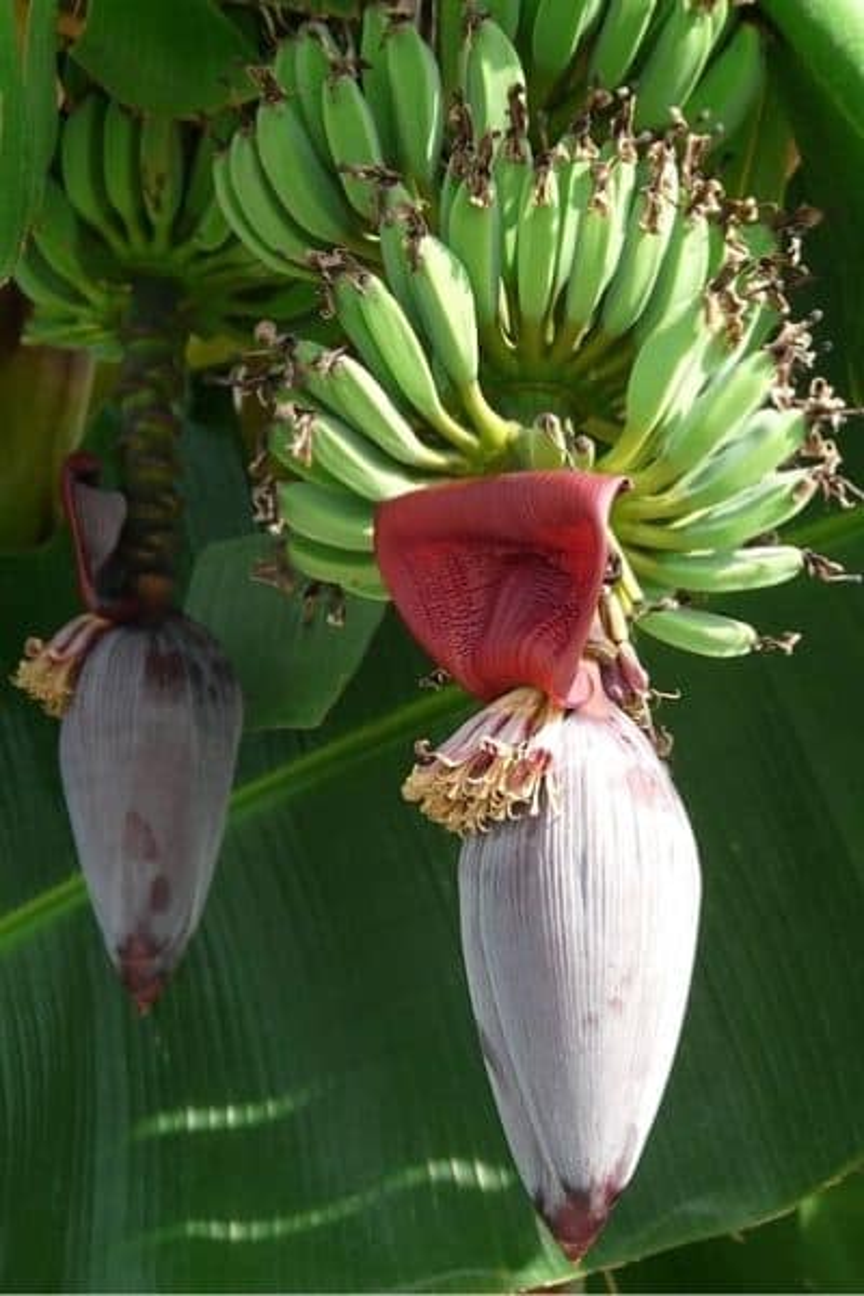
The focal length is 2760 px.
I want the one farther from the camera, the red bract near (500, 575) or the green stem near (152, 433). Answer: The green stem
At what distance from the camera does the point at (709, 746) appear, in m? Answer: Around 2.201 metres
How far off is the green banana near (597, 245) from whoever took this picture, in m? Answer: Around 1.666 metres
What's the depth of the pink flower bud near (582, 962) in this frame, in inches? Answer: Around 58.4 inches
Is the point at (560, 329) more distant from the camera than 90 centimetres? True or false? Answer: True
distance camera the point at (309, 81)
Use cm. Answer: Around 183.0 centimetres
